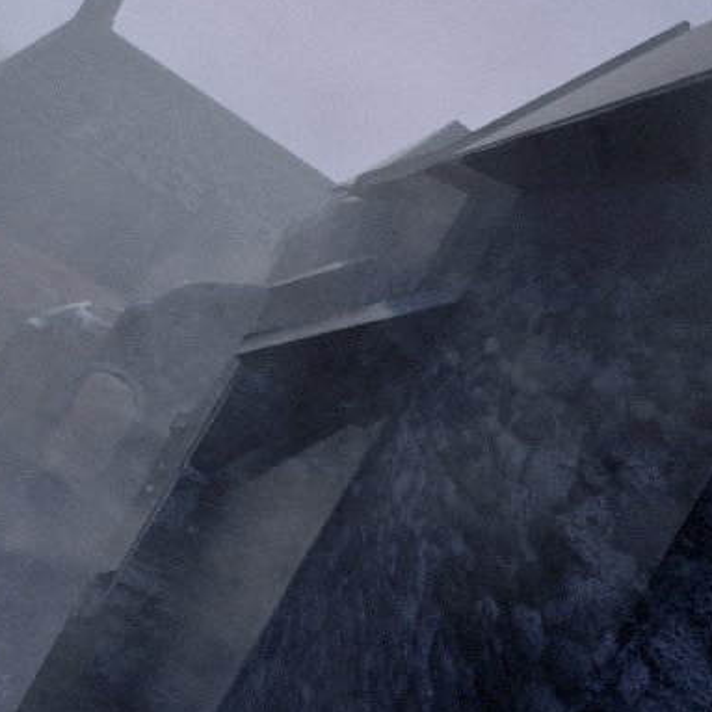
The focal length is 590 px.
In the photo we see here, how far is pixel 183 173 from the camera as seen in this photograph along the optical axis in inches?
1373

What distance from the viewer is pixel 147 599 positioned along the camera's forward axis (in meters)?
4.71

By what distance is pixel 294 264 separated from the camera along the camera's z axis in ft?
66.3

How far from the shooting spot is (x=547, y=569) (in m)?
2.07

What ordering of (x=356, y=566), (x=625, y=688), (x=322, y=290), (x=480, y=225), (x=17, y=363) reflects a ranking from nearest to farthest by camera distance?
1. (x=625, y=688)
2. (x=356, y=566)
3. (x=480, y=225)
4. (x=322, y=290)
5. (x=17, y=363)

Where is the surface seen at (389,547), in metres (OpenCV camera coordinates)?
(0.19, 1.08, 3.29)

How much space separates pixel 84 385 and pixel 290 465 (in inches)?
386

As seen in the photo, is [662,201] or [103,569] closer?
[662,201]

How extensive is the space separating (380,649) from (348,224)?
18950 mm

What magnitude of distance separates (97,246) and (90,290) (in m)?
7.50

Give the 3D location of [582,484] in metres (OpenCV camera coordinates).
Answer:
(0.84, 0.48, 2.14)

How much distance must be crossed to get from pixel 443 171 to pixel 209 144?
3489cm

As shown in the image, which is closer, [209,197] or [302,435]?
[302,435]

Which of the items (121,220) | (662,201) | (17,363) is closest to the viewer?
(662,201)

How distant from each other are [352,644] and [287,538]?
169cm

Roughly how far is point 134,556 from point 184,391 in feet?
25.7

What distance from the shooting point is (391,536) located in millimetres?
3348

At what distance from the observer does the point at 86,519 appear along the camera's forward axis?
9.71 metres

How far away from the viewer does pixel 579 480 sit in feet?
7.12

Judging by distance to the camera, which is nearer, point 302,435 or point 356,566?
point 356,566

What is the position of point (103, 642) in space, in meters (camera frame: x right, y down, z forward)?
(-1.99, 2.27, 4.76)

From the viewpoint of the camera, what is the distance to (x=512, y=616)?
6.92 feet

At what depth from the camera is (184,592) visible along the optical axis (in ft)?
15.5
